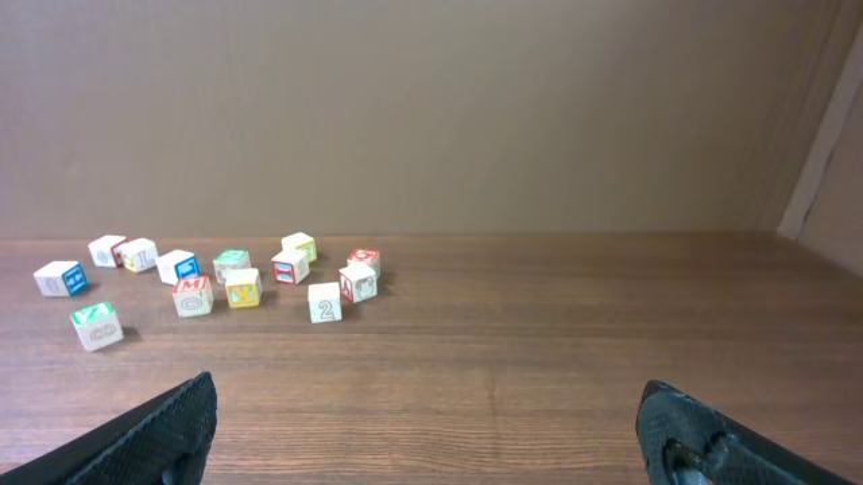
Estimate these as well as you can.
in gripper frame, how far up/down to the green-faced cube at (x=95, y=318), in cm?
down 16
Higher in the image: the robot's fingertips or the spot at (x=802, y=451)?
the robot's fingertips
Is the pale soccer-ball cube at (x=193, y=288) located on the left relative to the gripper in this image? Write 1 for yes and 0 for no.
1
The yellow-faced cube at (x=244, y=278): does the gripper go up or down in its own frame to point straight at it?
down
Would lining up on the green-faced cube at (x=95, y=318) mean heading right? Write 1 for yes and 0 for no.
0
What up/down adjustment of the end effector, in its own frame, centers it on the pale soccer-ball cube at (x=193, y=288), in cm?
down 16
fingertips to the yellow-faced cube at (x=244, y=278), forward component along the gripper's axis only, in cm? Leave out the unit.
33
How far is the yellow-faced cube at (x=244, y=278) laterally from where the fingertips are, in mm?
left 195
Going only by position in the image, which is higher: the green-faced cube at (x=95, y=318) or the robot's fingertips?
the green-faced cube at (x=95, y=318)
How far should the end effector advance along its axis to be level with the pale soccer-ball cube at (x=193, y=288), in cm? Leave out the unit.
31
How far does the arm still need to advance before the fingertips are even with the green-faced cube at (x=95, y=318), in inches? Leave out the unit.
10
